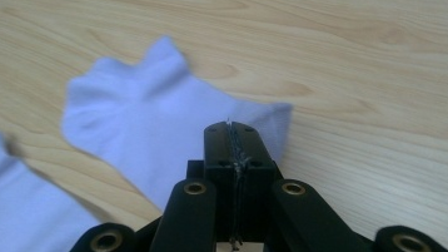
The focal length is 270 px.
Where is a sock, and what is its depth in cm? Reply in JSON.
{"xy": [142, 109], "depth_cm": 18.2}
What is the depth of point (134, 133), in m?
0.18
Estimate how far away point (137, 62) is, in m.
0.21
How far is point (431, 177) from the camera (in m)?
0.14
